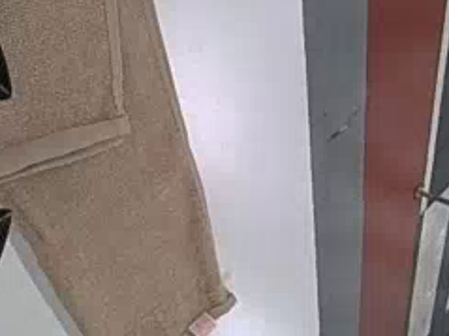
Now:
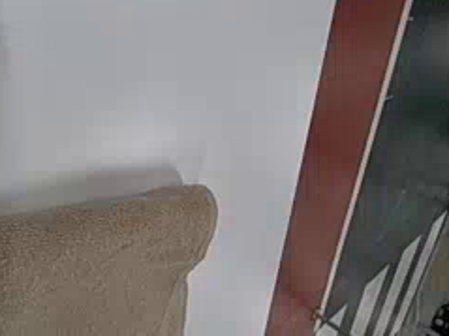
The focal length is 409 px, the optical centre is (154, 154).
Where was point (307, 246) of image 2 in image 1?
[395, 116]
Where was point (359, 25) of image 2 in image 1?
out of view
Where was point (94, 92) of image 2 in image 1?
out of view
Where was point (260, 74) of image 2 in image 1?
out of view
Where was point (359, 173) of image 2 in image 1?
[447, 20]
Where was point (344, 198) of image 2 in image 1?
[432, 53]
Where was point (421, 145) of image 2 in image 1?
out of view
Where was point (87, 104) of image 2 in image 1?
out of view
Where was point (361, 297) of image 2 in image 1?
out of view
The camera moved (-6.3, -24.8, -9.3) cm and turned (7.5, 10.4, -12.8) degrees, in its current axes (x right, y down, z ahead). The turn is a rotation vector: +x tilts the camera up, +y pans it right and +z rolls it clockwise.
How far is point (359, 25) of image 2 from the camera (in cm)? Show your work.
Same point in image 1: out of view, so can't triangulate
Depth ≈ 216.9 cm
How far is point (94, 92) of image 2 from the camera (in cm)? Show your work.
Same point in image 1: out of view, so can't triangulate
Depth ≈ 26.6 cm
